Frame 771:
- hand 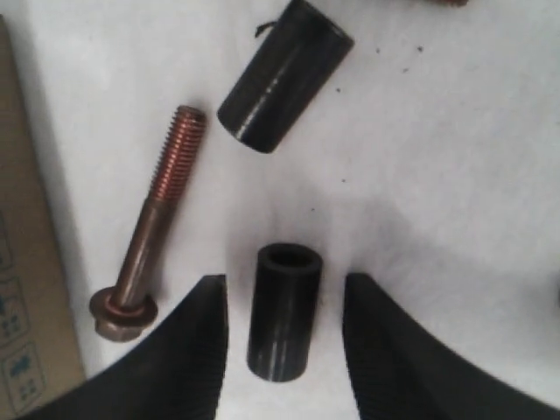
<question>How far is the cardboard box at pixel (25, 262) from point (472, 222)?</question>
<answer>12.9 cm.</answer>
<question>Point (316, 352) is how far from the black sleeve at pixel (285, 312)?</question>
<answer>2.7 cm.</answer>
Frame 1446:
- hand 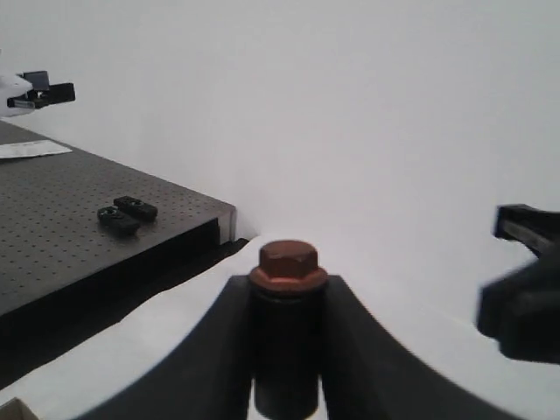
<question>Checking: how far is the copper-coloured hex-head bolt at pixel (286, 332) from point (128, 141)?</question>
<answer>105.2 cm.</answer>
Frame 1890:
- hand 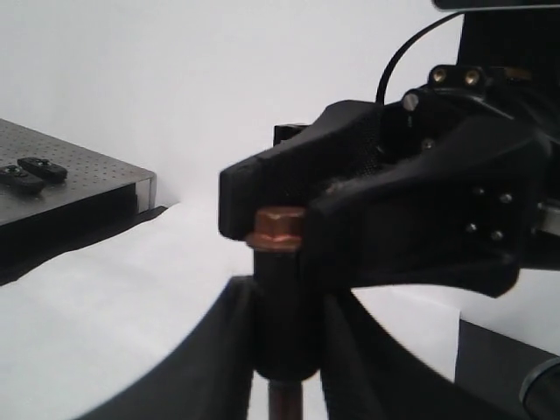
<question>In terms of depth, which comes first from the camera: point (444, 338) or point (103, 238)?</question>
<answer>Point (444, 338).</answer>
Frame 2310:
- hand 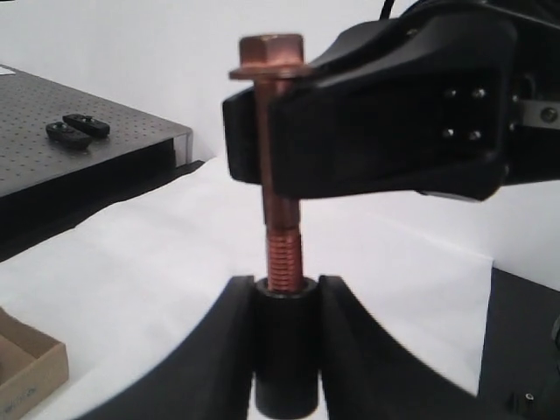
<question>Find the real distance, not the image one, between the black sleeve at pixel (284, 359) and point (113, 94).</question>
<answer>101.9 cm.</answer>
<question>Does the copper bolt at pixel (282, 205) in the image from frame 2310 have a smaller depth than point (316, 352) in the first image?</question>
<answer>Yep.</answer>
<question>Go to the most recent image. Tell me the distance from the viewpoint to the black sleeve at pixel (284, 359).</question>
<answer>10.6 cm.</answer>
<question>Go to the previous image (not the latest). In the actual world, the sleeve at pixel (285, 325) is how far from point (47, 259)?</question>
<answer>67.1 cm.</answer>
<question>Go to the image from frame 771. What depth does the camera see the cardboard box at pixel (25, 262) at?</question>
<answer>13.3 cm.</answer>
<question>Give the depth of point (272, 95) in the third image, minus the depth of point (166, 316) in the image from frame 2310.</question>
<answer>22.6 cm.</answer>
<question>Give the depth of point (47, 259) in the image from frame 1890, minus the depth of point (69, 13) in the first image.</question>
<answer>53.8 cm.</answer>
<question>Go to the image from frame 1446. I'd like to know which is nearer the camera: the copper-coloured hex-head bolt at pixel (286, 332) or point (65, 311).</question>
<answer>The copper-coloured hex-head bolt at pixel (286, 332).</answer>
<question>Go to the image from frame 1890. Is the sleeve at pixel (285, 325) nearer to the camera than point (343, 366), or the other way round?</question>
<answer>Point (343, 366).</answer>
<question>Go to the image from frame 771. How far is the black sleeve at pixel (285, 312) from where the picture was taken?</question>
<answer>11.0 cm.</answer>
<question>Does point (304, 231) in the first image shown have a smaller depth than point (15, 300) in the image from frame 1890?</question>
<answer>Yep.</answer>
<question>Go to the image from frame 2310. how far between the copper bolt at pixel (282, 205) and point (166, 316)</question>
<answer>46.6 cm.</answer>
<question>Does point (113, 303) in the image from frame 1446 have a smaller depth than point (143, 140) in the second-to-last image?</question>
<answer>Yep.</answer>
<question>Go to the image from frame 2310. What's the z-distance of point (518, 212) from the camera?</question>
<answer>68.3 cm.</answer>
